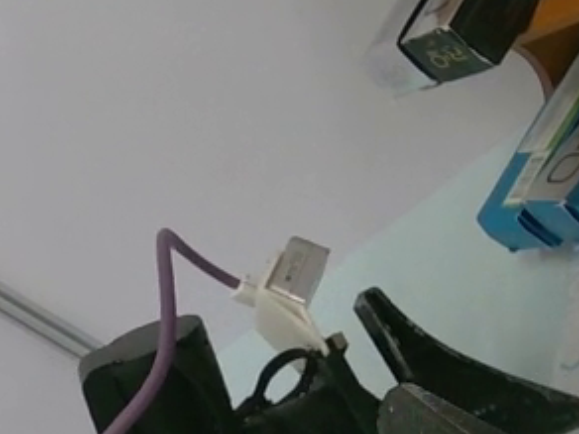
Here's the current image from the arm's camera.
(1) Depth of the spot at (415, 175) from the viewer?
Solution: 837 mm
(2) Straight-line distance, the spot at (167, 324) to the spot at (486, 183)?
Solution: 462 mm
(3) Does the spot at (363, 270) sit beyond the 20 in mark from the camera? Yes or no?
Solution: yes
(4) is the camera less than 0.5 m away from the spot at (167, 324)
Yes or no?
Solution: yes
